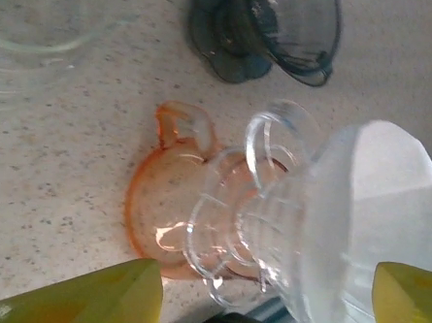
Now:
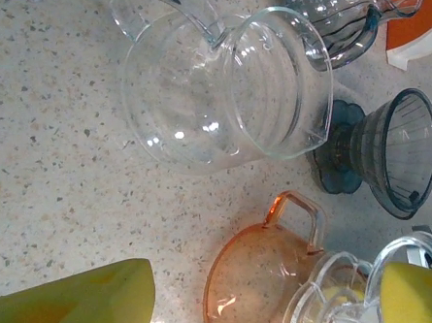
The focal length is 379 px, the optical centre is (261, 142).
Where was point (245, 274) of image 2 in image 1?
[153, 197]
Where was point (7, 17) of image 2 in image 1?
out of view
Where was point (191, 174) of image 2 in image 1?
[33, 109]
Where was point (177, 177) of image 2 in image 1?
[14, 118]
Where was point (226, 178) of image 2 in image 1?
[87, 102]
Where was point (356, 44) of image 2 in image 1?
out of view
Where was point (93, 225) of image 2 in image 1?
out of view
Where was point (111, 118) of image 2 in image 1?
out of view
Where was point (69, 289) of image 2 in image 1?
on the gripper
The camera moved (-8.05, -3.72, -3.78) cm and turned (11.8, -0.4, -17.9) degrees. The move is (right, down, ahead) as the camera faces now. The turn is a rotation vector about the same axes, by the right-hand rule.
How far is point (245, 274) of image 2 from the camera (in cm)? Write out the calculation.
Match in image 1: (153, 197)
Lens distortion: small
With the camera's turn undone = (153, 197) rotated by (-11.8, 0.4, 17.9) degrees = (127, 241)
Disparity in x = 127 - 245 = -118 px
Pixels from centre = 127 - 261 = -134 px
Depth = (focal length * move right - pixels from centre * move ahead) / disparity = (379 * (-8.05) - (-134) * (-3.78)) / (-118) = (-3050.95 - 506.52) / (-118) = -3557.47 / (-118) = 30.1 cm
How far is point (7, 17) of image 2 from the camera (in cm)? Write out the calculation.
Match in image 1: out of view, so can't triangulate
Estimated depth: about 18.9 cm
